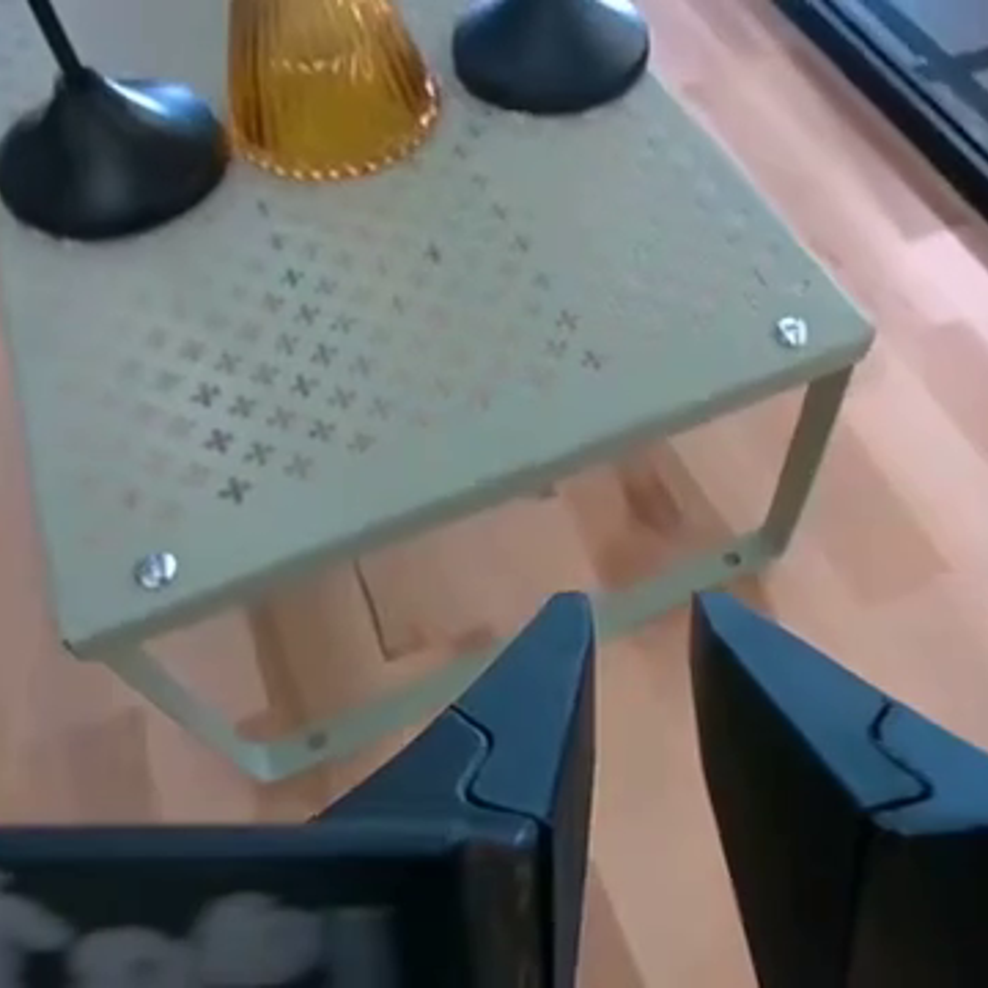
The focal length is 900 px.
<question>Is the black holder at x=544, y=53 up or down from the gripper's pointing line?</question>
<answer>Up.</answer>
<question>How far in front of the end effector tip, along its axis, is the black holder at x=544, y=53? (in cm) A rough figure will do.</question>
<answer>23 cm.</answer>
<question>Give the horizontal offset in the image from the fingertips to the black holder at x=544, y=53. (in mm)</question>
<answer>21 mm left.</answer>
